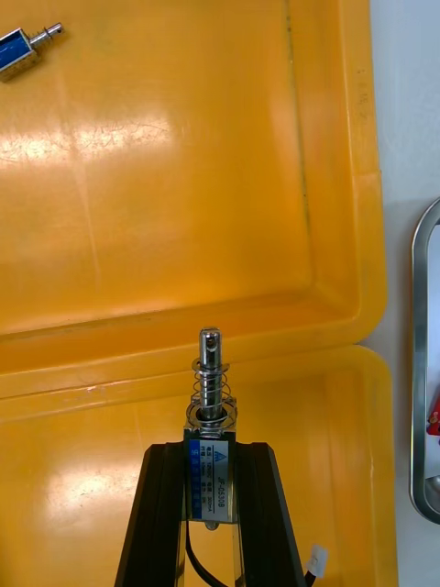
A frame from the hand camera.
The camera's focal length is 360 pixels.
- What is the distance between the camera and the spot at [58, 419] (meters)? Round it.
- 0.27 meters
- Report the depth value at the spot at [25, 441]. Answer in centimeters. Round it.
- 28 centimeters
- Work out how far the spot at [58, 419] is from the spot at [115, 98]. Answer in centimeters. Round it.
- 23 centimeters
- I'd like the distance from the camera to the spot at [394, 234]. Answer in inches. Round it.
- 10 inches
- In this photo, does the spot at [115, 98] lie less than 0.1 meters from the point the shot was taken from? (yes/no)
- No
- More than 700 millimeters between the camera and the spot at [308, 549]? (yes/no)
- No
